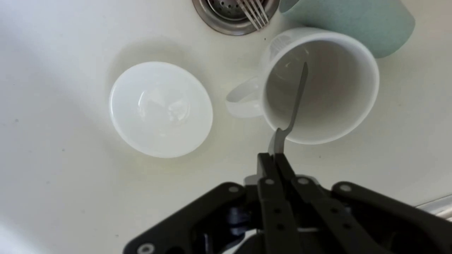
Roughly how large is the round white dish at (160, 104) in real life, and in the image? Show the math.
Physical span ≈ 14.3 cm
Edge pixels: (110, 95), (211, 124)
Span in pixels = √((211 − 110)² + (124 − 95)²) = 105 px
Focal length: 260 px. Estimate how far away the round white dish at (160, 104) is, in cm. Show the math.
Depth = focal length × physical span / span in pixels = 260 × 14.3 / 105 = 35.4 cm
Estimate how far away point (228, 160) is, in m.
0.396
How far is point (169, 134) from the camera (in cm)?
37.9
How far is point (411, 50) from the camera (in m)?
0.337
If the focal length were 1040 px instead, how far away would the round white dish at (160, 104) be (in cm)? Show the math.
Depth = focal length × physical span / span in pixels = 1040 × 14.3 / 105 = 141.6 cm
